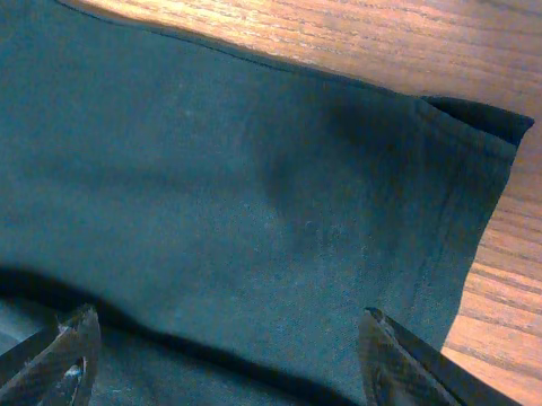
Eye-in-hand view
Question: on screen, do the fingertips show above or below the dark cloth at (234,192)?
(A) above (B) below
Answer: (B)

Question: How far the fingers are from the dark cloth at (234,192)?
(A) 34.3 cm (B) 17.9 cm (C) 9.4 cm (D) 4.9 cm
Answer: (C)

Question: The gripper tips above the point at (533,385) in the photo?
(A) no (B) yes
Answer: (B)

